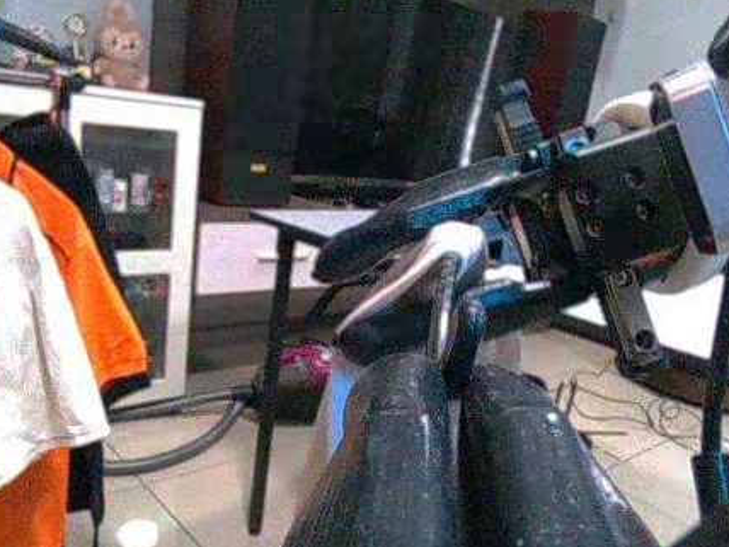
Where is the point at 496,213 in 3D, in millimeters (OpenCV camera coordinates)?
(39, -17, 202)

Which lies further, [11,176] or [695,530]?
[11,176]

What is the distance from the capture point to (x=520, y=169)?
19.7 cm

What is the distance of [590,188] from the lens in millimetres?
187

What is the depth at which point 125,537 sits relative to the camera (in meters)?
1.30

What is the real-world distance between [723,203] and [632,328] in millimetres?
53

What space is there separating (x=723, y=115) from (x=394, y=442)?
12.8cm

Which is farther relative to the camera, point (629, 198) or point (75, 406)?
point (75, 406)

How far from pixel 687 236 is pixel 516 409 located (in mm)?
126

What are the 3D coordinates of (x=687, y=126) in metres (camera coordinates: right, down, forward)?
(0.077, -0.035, 0.161)

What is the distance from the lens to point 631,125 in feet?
0.66

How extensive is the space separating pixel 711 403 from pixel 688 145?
7.9 cm

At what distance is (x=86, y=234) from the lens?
881 millimetres

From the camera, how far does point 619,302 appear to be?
0.20 m

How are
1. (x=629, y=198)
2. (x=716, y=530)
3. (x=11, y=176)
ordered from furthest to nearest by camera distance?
(x=11, y=176) > (x=629, y=198) > (x=716, y=530)

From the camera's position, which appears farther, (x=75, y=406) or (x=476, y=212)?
(x=75, y=406)

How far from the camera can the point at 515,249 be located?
0.20 metres

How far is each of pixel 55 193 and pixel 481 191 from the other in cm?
79.0

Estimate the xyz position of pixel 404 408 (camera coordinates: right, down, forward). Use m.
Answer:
(0.005, 0.015, 0.075)

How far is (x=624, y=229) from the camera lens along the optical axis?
0.19m

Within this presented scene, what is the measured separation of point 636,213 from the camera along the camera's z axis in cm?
18.4

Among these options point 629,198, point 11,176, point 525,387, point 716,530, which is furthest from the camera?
point 11,176

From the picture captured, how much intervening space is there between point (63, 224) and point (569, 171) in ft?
2.62
